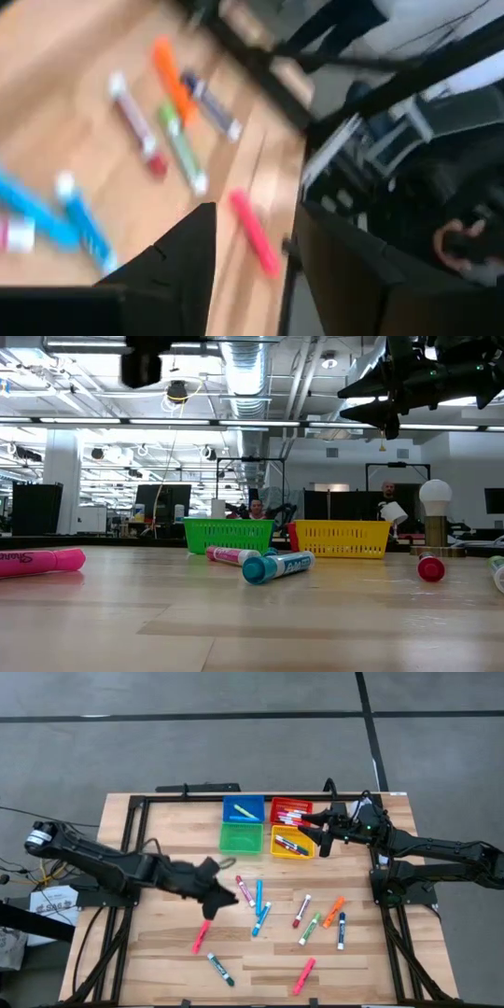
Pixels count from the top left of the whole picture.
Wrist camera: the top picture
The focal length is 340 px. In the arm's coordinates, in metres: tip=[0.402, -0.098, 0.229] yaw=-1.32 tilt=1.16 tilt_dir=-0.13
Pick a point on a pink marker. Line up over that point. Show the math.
Pink marker: at (253, 234)
Spot straight below the gripper: (34, 335)
Gap right in the picture ≈ 0.218 m
Gap up in the picture ≈ 0.146 m
Picture right, in the arm's axes = (cos(yaw), sin(yaw)) = (cos(-1.32), sin(-1.32)) = (0.248, -0.969)
Picture up, in the arm's axes = (-sin(yaw), cos(yaw)) = (0.969, 0.248)
Move = gap right · picture right + gap up · picture up = 0.218 · (0.248, -0.969) + 0.146 · (0.969, 0.248) = (0.196, -0.175) m
Goal = tip + move = (0.402, -0.098) + (0.196, -0.175) = (0.598, -0.273) m
Distance to move = √(0.196² + (-0.175)²) = 0.263 m
Already lined up (within 0.02 m)? 0.263 ≥ 0.02, so no
